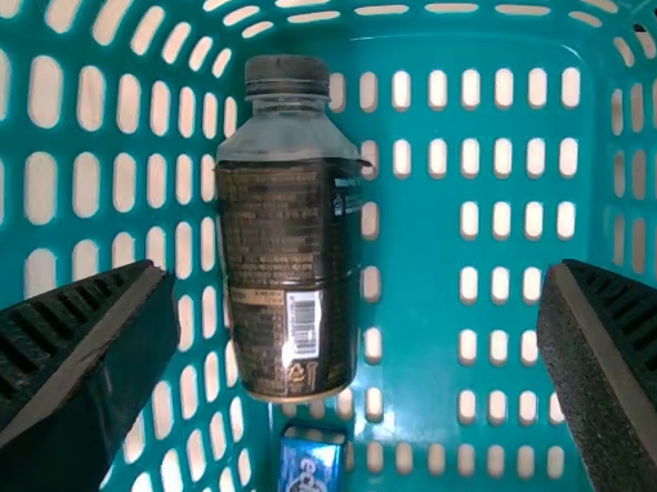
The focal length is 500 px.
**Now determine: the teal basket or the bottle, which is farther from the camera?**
teal basket

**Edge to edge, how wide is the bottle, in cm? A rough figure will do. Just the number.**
7

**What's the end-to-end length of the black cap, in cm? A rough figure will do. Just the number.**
4

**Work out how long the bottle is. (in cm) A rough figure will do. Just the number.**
16

